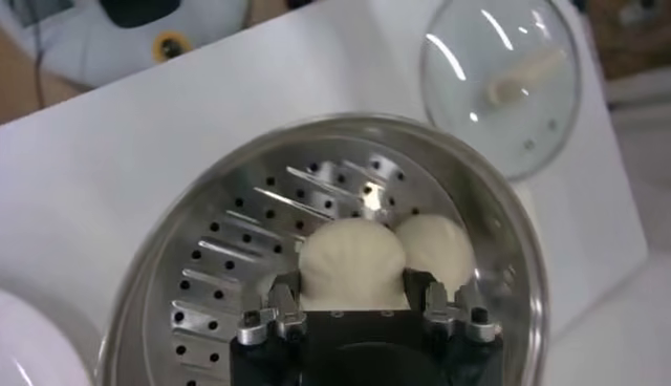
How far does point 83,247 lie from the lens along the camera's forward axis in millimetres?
354

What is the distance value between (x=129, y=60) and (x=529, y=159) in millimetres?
871

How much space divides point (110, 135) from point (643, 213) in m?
0.996

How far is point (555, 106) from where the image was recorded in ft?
1.769

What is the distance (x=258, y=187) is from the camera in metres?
0.260

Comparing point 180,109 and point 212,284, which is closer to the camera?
point 212,284

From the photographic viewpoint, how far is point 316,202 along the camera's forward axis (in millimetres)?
277

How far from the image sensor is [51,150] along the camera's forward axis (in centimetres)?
34.3

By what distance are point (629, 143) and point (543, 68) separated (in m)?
0.792

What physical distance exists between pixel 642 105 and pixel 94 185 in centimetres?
151.9

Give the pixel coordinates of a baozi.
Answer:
(351, 257)

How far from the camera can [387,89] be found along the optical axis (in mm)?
462

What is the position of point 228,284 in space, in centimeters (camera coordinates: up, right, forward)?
(-6.4, -8.2, 25.7)

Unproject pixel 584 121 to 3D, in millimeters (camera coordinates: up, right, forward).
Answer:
(128, 403, 559)

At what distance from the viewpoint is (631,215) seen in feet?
1.989

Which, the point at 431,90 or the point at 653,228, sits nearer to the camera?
the point at 431,90

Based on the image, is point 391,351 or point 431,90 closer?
point 391,351

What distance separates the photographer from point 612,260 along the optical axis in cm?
59.9
